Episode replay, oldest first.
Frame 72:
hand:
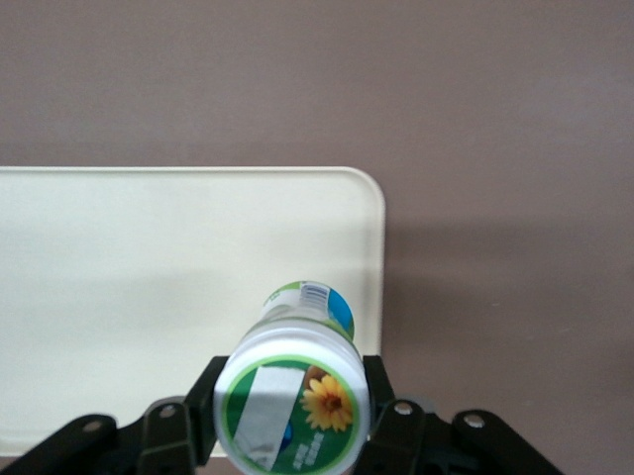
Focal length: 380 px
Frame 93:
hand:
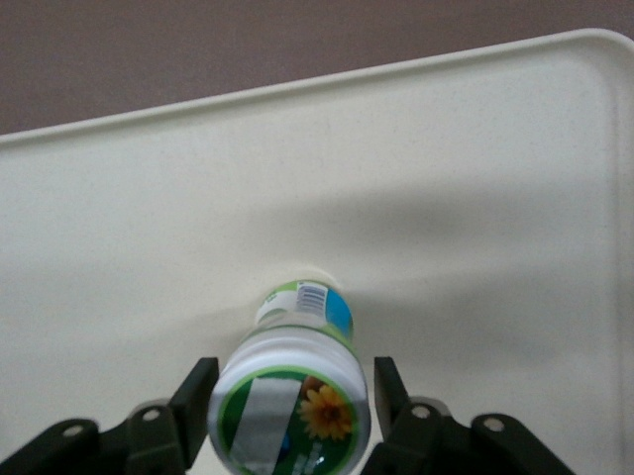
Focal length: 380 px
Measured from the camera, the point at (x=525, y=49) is 17.5 cm away.
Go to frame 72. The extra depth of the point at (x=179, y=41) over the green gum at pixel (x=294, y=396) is 17.8 cm.
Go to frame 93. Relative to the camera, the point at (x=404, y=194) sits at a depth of 19.2 cm.
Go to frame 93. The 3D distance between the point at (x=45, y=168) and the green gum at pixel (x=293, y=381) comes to 17.1 cm.
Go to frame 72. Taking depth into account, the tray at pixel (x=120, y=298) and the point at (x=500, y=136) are 35.5 cm apart.
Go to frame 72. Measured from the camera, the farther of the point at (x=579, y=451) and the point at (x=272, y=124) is the point at (x=579, y=451).
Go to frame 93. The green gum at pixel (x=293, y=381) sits 11.9 cm from the camera.
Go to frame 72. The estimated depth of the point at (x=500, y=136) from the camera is 31.3 cm.
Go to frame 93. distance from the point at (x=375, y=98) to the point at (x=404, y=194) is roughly 4.9 cm
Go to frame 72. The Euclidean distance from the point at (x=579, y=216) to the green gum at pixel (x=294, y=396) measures 31.3 cm.
